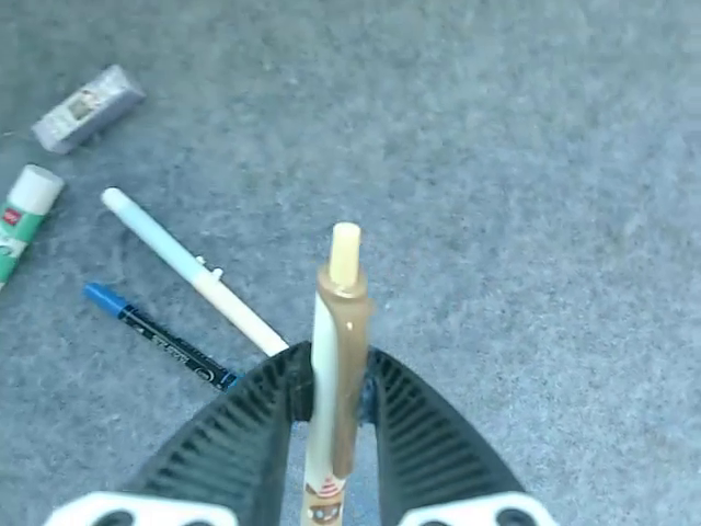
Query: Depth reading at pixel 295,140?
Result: That's 27 centimetres.
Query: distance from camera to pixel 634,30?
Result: Looks like 25 centimetres.
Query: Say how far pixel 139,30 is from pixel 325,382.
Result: About 25 centimetres.
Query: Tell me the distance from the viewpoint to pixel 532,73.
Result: Approximately 26 centimetres.
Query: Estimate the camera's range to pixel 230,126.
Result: Roughly 27 centimetres.
